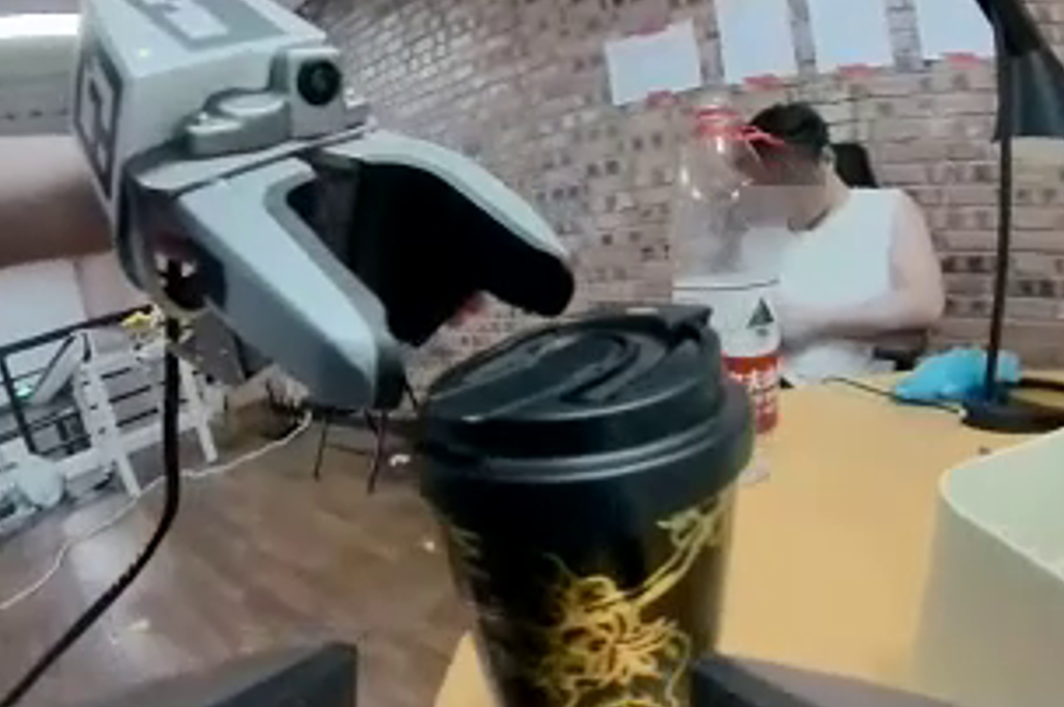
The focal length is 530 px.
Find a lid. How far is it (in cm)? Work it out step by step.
Position in the image: (624, 379)
Edges: (428, 397), (722, 377)
Size in the image = sqrt((722 - 428)^2 + (397 - 377)^2) = 295 px
True size: about 6.4 cm
Distance from the camera = focal length * true size / size in the image = 530 * 6.4 / 295 = 11.5 cm
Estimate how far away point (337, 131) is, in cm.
18.8
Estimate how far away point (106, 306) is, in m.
3.230
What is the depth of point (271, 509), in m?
2.153
